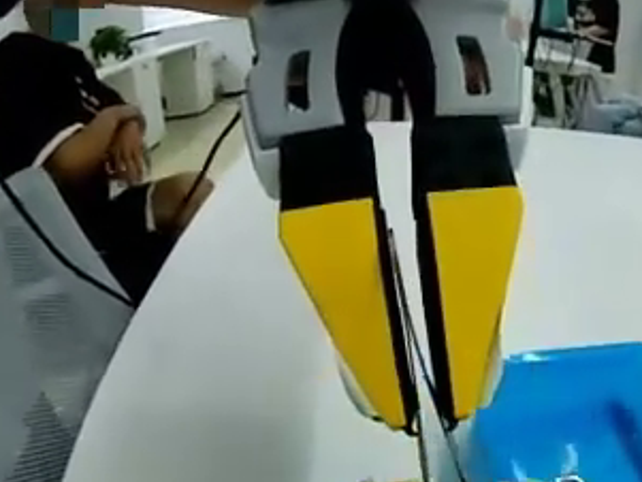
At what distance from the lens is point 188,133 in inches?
140.76

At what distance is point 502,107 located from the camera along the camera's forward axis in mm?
101

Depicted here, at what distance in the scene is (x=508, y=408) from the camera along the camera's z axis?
0.23 meters

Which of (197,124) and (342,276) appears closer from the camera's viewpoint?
(342,276)

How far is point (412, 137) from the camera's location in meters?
0.11

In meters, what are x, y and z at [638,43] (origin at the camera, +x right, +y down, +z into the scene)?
(2.986, -2.137, 3.403)

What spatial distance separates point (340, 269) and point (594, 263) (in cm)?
38.8

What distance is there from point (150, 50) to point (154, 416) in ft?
14.48

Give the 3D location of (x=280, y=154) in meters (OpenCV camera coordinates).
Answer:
(-0.011, -0.021, 0.109)

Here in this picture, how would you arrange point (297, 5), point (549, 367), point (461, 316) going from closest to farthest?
point (461, 316), point (297, 5), point (549, 367)

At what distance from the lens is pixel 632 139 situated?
29.29 inches

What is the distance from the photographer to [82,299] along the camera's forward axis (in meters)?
0.35

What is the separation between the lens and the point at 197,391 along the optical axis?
29.7 cm

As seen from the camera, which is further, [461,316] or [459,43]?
[459,43]

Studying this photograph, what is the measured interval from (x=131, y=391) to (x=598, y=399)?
1.065 feet

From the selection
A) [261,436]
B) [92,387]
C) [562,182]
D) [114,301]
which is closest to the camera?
[261,436]

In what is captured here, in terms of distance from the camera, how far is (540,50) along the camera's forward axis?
6.089 feet

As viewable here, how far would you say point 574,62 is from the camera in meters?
1.87

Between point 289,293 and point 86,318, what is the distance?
7.31 inches

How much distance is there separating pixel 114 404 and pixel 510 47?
0.32 metres

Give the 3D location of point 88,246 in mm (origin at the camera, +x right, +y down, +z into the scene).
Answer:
(-213, 0, 368)

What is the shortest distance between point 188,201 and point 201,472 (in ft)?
2.31

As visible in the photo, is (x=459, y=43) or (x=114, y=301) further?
(x=114, y=301)
